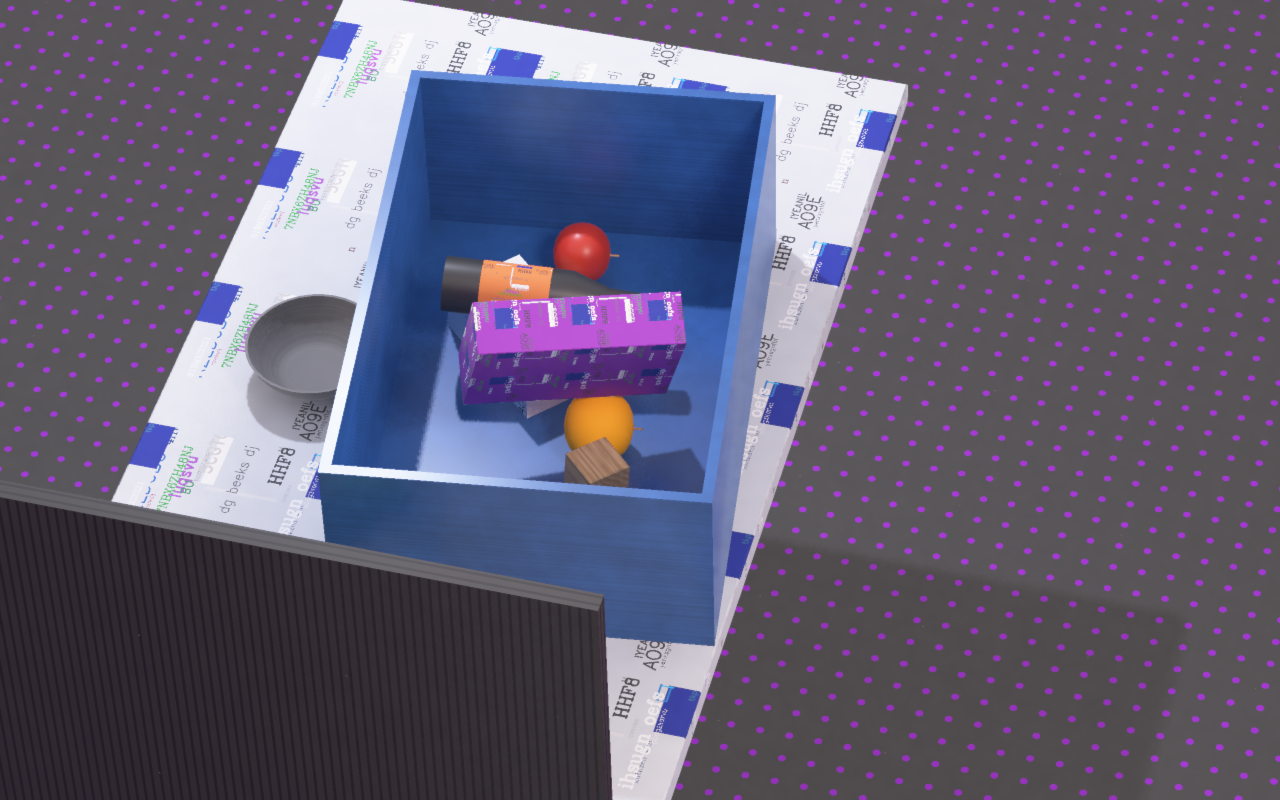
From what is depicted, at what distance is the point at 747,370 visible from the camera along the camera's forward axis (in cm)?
517.3

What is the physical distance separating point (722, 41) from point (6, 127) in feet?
3.241

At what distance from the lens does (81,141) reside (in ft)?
21.663

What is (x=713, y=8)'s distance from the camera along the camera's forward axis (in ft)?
22.177

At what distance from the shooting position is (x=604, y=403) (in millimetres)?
5151

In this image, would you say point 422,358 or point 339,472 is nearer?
point 339,472

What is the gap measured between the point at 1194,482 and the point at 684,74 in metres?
0.952

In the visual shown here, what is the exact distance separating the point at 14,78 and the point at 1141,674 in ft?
6.023

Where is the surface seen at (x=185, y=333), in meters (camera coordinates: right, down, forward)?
(-0.593, -0.087, 6.348)

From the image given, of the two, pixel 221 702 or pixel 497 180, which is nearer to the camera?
pixel 221 702

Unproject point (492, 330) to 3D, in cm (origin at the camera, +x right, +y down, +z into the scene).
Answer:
(-15.2, -7.1, 499.9)

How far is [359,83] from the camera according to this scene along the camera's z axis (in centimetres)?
562.2

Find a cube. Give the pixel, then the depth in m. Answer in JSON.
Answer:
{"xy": [596, 465], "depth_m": 5.045}

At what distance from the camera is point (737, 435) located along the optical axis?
5.108m

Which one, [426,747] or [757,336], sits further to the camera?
[757,336]

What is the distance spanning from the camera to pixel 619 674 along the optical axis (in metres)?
4.999

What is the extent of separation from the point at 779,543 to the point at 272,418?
3.303 ft

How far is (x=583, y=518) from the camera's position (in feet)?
16.089
